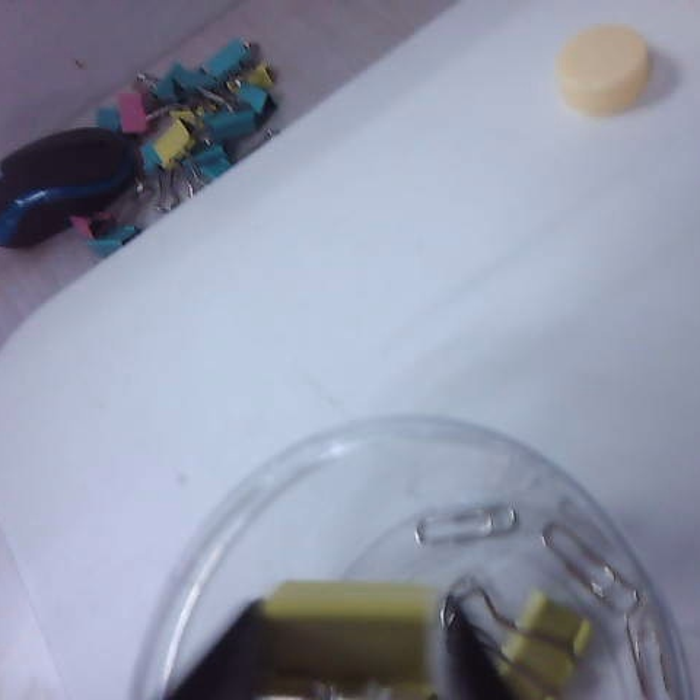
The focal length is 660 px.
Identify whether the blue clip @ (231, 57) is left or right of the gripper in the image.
For the blue clip @ (231, 57), it's left.
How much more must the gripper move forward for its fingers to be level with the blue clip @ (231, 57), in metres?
0.382 metres along the approach axis.
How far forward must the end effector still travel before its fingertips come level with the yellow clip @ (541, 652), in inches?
1.4 inches from the fingertips.
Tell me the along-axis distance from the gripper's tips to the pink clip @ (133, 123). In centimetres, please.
35.9 centimetres forward.
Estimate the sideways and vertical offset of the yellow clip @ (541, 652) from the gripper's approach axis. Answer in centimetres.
Move 3.7 centimetres right and 6.4 centimetres down.
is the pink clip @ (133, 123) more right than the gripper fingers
No
